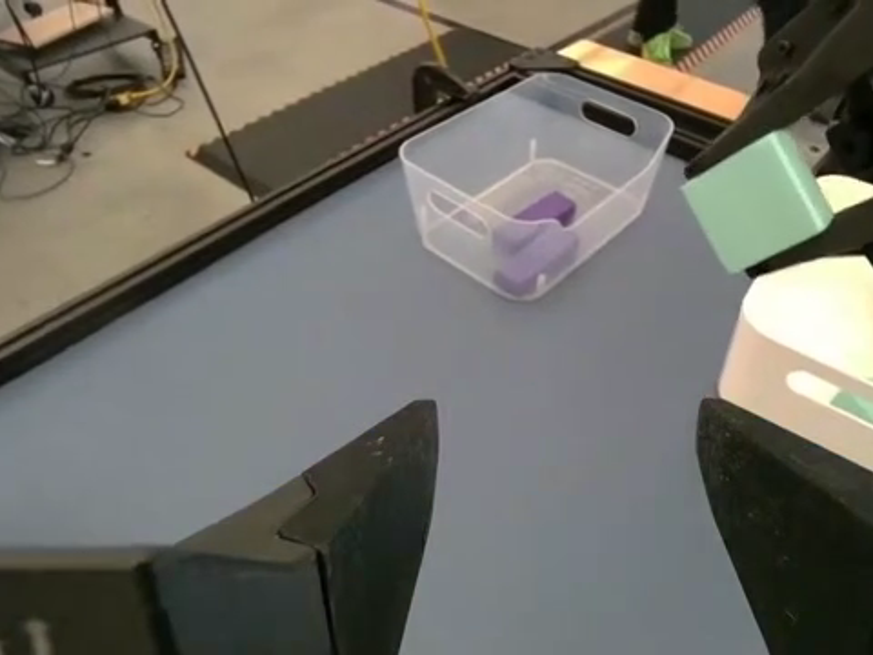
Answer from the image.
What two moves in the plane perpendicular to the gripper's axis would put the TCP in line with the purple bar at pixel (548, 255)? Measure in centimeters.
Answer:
right 1.3 centimeters, down 3.5 centimeters
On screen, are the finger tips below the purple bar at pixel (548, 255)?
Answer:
yes
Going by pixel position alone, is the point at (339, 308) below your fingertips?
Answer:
no
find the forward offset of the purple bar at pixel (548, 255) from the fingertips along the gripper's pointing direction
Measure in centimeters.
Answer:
31.3 centimeters
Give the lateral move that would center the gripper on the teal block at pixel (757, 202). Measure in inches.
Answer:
right 2.3 inches
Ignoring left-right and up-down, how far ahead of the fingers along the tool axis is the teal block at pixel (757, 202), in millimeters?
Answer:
73 millimeters
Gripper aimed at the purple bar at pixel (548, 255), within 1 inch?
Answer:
no
